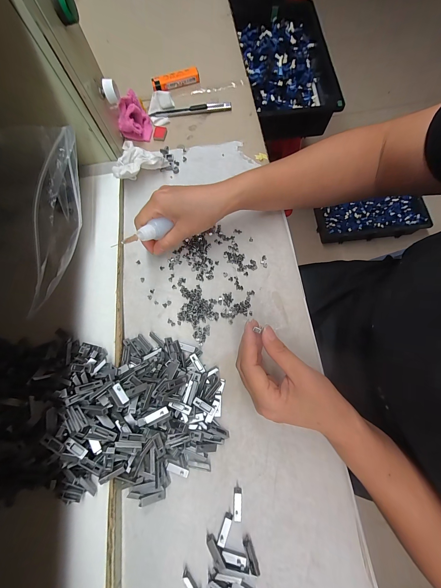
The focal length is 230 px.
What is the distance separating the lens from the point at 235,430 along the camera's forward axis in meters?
0.248

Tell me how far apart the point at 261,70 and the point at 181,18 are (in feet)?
0.737

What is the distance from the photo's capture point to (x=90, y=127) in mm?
292

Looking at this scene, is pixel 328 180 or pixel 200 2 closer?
pixel 328 180

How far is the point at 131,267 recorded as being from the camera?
1.010ft

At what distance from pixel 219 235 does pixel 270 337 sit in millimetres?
164

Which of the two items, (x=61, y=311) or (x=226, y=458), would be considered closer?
(x=226, y=458)

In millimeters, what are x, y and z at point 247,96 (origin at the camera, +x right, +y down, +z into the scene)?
(45, -326, 382)

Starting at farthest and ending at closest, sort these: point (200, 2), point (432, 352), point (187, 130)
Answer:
point (200, 2), point (187, 130), point (432, 352)

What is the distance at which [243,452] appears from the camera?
9.49 inches

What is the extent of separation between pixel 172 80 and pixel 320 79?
51.6 cm

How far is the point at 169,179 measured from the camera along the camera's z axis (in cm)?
34.8

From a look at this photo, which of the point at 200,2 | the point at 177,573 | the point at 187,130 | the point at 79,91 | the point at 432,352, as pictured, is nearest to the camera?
the point at 432,352

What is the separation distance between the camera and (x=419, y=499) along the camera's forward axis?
7.72 inches

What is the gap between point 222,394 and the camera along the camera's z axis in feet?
0.851

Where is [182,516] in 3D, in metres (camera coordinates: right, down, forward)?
(-0.038, 0.220, 0.229)

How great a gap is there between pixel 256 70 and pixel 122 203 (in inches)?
23.05

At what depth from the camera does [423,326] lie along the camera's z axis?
198 mm

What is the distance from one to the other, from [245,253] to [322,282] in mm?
165

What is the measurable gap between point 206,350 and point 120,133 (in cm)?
36.1

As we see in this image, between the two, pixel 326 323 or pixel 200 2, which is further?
pixel 200 2

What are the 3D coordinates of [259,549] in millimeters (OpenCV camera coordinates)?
(37, 241, 218)

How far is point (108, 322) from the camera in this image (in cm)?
27.6
